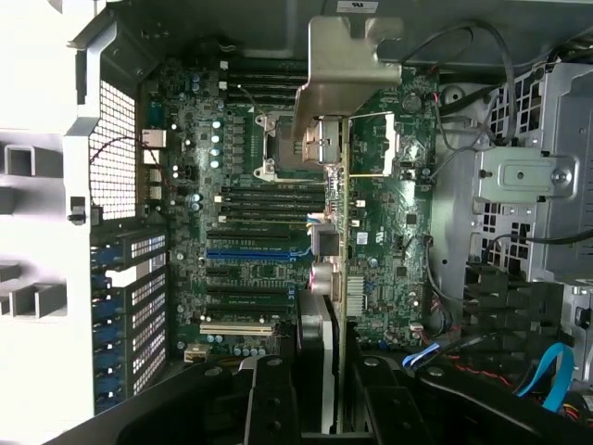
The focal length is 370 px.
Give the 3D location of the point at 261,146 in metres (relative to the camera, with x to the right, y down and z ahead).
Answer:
(-0.036, -0.086, 0.389)

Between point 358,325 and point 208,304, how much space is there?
0.551 feet

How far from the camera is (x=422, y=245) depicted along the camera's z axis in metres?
0.401

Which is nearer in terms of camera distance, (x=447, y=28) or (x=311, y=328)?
(x=311, y=328)

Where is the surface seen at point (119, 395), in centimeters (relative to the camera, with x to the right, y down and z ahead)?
(-14.4, 13.7, 29.5)

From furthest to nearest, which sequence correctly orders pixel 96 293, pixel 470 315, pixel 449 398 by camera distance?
pixel 470 315, pixel 96 293, pixel 449 398

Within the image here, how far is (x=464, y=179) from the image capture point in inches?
16.09

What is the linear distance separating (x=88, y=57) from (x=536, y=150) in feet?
1.199

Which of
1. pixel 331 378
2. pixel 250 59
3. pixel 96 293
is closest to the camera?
pixel 331 378

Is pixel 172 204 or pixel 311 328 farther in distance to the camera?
pixel 172 204

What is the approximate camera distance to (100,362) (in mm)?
279

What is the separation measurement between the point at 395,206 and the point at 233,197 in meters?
0.174

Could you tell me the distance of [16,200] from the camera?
1.327 feet

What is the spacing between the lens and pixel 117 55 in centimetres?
27.5

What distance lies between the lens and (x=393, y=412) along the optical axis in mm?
80

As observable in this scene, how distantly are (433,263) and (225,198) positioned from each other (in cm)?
24.3

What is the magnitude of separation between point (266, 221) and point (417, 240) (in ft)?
0.547

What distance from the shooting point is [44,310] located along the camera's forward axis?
38.5 centimetres

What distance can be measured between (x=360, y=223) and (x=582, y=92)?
226mm

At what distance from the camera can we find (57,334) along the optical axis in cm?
42.3

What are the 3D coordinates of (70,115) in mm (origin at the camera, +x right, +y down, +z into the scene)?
(-157, -78, 252)

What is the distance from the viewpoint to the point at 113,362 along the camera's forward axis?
0.287 m

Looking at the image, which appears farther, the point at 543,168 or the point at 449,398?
the point at 543,168
